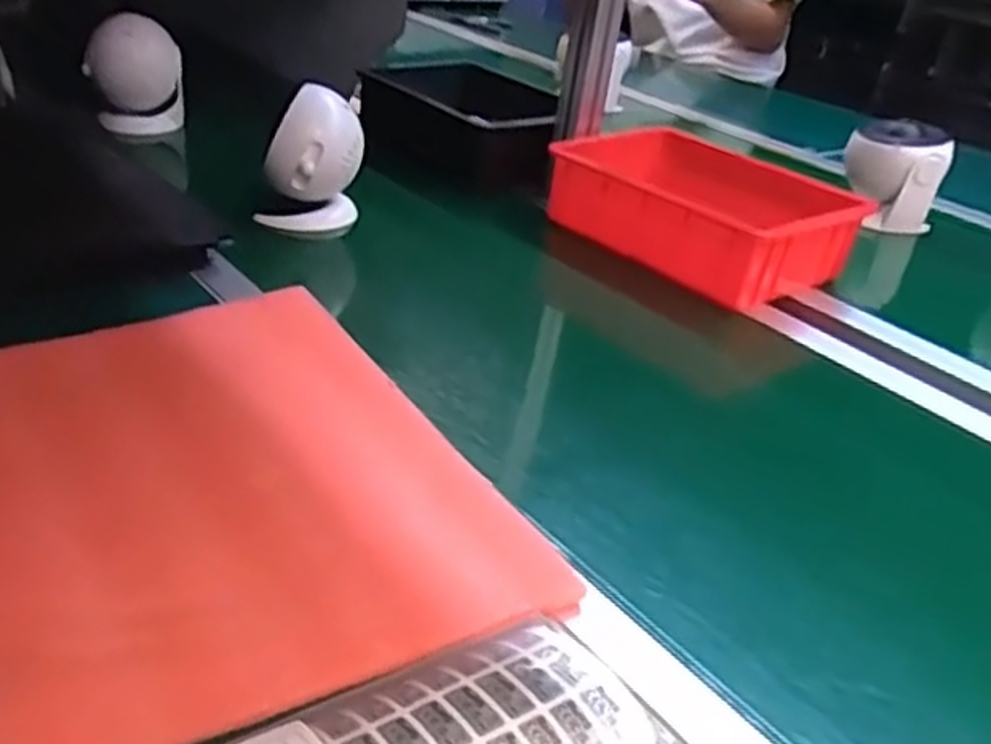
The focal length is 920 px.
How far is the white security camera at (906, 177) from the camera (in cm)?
113.7
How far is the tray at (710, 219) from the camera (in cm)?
100.0
